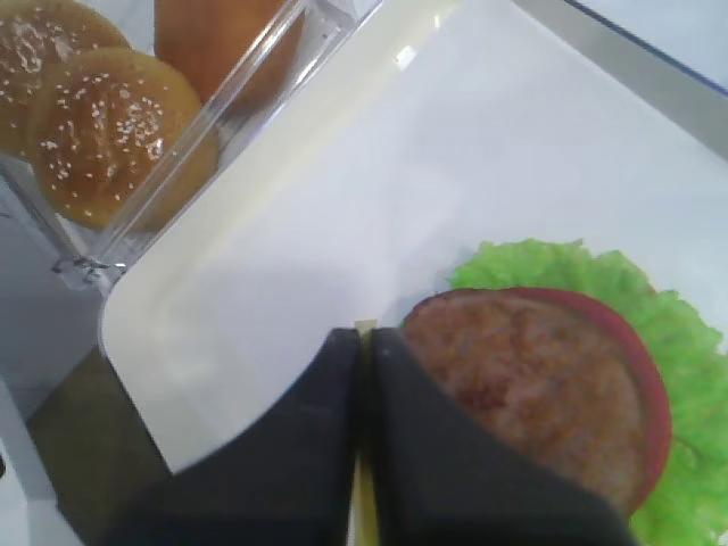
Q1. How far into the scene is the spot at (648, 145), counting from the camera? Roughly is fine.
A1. 22 cm

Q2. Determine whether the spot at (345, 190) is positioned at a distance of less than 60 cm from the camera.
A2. yes

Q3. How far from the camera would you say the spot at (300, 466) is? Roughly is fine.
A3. 6 cm

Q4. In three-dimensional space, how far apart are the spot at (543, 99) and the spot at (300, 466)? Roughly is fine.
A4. 21 cm

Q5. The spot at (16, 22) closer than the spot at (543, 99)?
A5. no

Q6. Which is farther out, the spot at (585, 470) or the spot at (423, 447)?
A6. the spot at (585, 470)

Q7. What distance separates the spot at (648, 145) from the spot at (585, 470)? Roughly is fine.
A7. 13 cm

